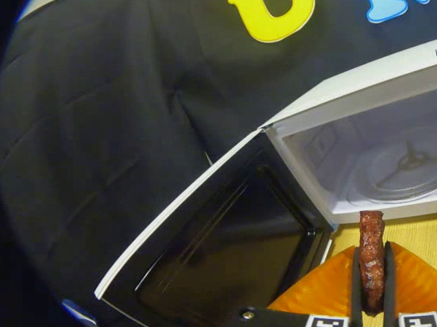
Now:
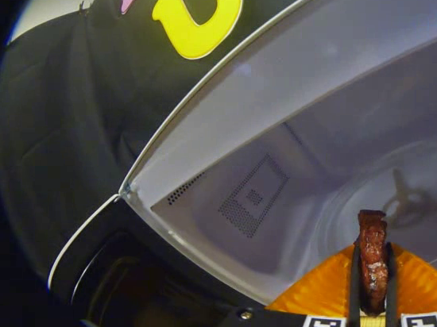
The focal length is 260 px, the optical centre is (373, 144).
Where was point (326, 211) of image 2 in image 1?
[361, 161]
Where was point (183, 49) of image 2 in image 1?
[257, 33]
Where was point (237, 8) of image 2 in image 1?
[309, 10]
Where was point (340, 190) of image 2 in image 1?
[372, 150]
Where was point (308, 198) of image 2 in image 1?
[351, 151]
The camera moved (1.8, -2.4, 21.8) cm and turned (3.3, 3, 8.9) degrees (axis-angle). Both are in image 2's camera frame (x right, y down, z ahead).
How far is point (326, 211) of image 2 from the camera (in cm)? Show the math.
Same point in image 1: (361, 161)
Lens distortion: too large to triangulate
Depth ~ 31.6 cm
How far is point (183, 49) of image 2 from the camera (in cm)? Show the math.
Same point in image 1: (257, 33)
Lens distortion: too large to triangulate
Depth ~ 49.1 cm
